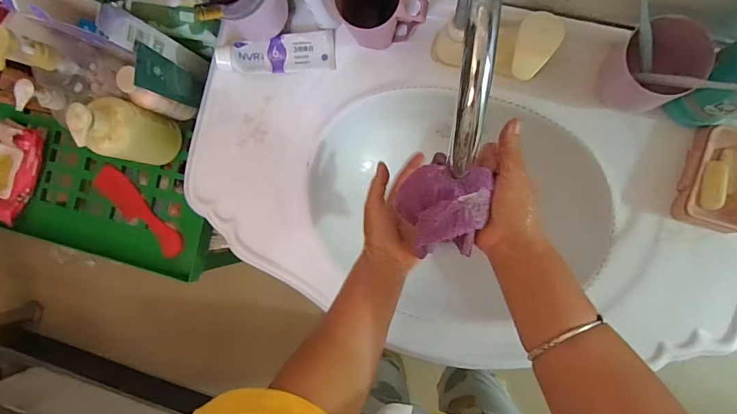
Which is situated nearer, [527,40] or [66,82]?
[527,40]

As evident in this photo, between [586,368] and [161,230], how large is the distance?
2.213 ft

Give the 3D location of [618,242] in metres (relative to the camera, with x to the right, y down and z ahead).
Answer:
(0.322, 0.046, 0.521)

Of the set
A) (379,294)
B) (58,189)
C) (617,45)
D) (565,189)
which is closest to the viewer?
(379,294)

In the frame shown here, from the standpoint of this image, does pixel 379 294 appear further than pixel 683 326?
No

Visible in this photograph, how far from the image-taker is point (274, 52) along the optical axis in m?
0.568

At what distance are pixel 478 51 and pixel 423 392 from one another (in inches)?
34.79

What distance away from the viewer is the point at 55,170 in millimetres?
748

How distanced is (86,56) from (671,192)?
796mm

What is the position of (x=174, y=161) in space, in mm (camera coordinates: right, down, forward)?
(-352, -82, 719)

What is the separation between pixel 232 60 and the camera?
563 mm

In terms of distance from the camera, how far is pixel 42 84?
56.7cm

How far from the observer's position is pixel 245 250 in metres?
0.580

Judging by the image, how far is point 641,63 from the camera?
460 mm

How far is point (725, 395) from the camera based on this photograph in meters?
1.186

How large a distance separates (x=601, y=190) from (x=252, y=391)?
0.476 meters

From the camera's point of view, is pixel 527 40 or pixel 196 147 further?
pixel 196 147

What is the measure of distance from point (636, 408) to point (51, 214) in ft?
2.987

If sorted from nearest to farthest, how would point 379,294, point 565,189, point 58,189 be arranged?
point 379,294, point 565,189, point 58,189

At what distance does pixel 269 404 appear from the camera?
0.322m

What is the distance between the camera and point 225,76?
56.7 cm

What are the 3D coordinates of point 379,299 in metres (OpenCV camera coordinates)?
(0.011, 0.094, 0.406)

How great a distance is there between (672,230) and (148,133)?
75.5 cm
